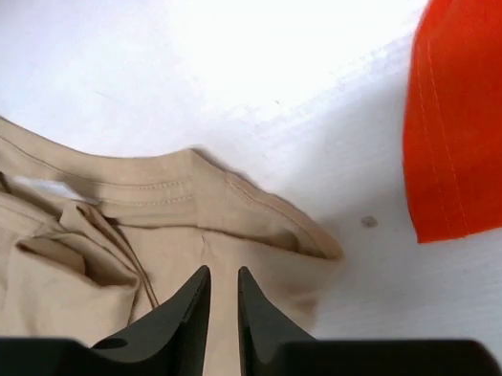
### If you were moving the beige t-shirt located at (84, 239) instead, would you move it right or left, as the camera sees it, to put it dead centre?
Right

### Suppose the beige t-shirt located at (84, 239) gets flicked horizontally so it leaves the picture as soon as possible. Does it go left or right?
Left

